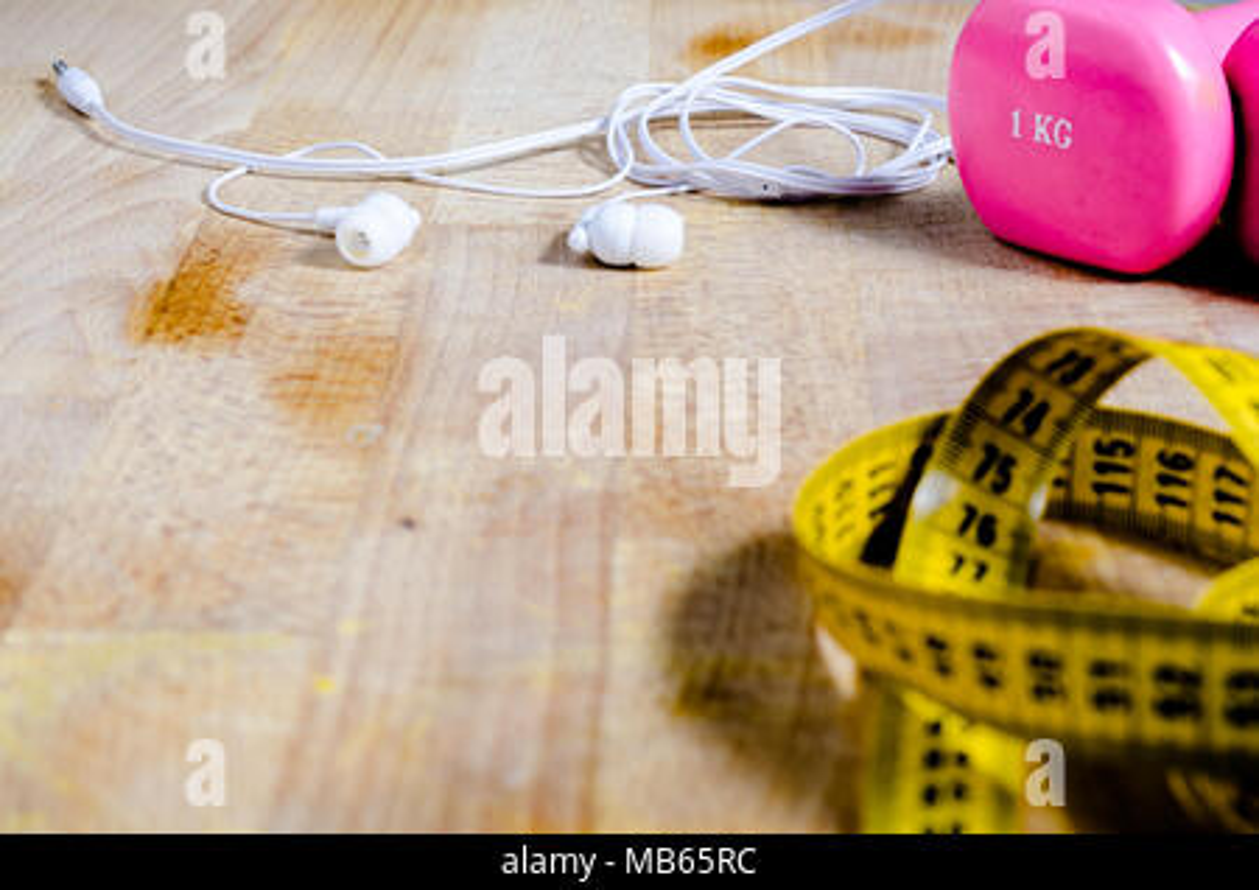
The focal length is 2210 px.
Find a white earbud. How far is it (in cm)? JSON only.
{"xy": [630, 236], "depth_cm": 42.3}
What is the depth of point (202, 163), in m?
0.473
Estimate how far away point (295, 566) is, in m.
0.355
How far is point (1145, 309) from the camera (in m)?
0.411
